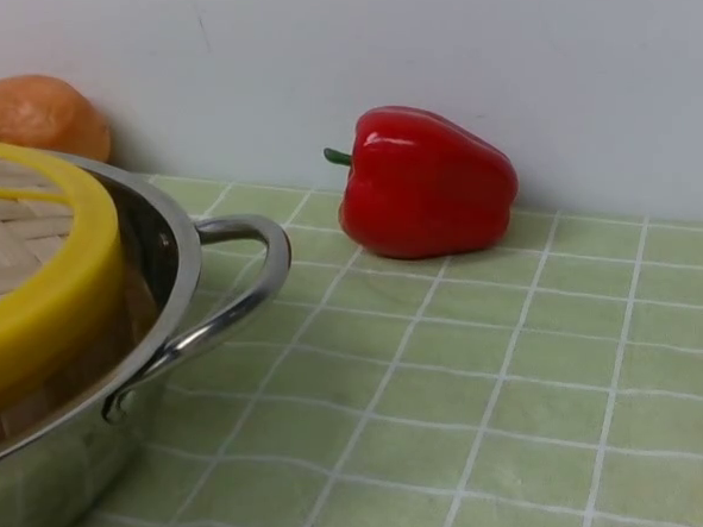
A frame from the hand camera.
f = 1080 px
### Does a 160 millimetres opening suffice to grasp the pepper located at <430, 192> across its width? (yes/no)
Yes.

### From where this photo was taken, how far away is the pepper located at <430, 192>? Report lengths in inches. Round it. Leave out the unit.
21

